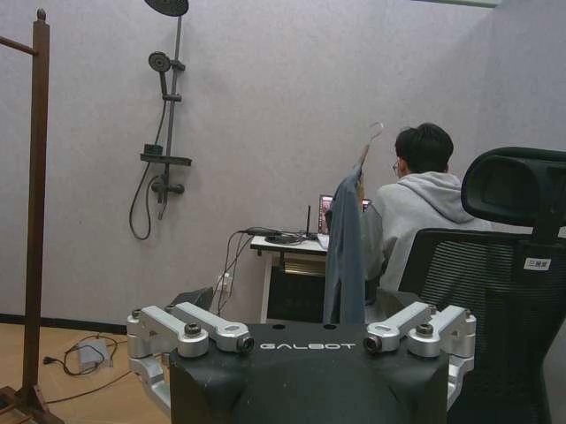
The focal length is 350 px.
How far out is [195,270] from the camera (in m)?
2.137

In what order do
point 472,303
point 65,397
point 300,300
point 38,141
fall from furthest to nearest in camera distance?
point 300,300
point 65,397
point 38,141
point 472,303

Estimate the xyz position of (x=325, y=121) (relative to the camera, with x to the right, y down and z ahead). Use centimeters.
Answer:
(27.3, -55.6, 207.1)

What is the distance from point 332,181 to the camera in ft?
6.824

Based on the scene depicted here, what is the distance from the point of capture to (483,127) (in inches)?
79.26

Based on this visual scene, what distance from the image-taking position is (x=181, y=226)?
2.118 m

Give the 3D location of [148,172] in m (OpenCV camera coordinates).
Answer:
(-0.790, -0.253, 2.089)

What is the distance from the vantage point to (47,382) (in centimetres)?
159.9

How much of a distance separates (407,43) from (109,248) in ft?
7.149

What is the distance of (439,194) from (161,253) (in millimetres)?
1657

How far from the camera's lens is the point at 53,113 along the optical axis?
207.1 cm

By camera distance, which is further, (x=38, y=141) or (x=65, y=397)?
(x=65, y=397)

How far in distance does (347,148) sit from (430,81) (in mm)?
632

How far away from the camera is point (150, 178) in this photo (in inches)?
82.35

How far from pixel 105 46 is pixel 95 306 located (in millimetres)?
1589

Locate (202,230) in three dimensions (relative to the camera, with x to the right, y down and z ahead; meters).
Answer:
(-0.470, 0.095, 2.119)

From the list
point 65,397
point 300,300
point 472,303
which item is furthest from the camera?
point 300,300

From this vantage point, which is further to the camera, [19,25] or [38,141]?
[19,25]

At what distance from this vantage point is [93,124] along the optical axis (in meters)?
2.076

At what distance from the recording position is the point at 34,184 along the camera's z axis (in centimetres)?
124.5

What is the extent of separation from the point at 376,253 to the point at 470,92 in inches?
60.21

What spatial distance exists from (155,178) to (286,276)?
978mm

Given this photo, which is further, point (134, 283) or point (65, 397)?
point (134, 283)
